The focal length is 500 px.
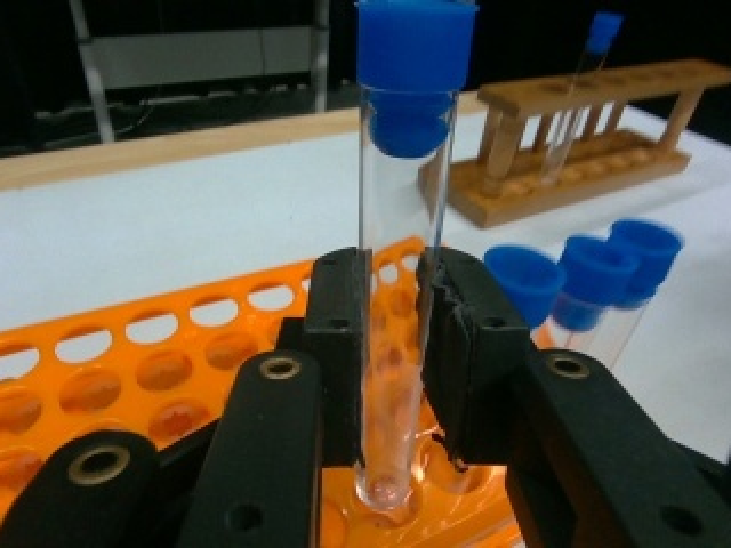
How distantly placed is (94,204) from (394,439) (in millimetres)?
300

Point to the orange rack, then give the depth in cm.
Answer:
(35, 387), 15.0 cm

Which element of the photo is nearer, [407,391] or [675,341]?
[407,391]

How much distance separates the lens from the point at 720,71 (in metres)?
0.40

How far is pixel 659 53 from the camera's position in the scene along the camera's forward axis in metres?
0.99

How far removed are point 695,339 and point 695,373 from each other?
27 mm

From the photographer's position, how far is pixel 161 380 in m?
0.16

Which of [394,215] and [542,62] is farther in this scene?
[542,62]

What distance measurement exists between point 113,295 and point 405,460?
0.21m

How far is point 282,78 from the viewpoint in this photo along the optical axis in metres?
2.23

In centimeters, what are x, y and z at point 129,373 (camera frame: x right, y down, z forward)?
(-7.7, 3.2, 15.8)

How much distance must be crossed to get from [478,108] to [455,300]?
0.56 m

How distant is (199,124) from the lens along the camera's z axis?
192.0 centimetres

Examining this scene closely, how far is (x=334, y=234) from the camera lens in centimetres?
31.9

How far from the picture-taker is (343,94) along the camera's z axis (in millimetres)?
2346

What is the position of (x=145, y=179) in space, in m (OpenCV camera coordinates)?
(-0.159, -0.068, 0.351)

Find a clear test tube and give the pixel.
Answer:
[400, 215]

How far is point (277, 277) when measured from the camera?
0.663ft

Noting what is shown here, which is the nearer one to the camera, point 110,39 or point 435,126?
point 435,126
